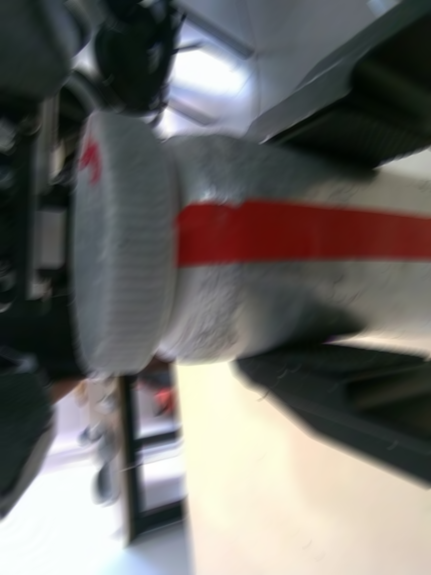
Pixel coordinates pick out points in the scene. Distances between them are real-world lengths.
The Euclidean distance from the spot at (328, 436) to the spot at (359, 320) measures 1.0 in.
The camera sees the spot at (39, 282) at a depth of 4.6 in.
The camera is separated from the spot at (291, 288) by 2.5 in.
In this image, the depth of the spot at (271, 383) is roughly 2.8 in.
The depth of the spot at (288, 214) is 2.4 in.
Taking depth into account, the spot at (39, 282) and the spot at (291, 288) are 3.6 in apart.
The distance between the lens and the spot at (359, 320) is 3.0 in.
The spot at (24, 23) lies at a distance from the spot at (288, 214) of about 3.0 in.
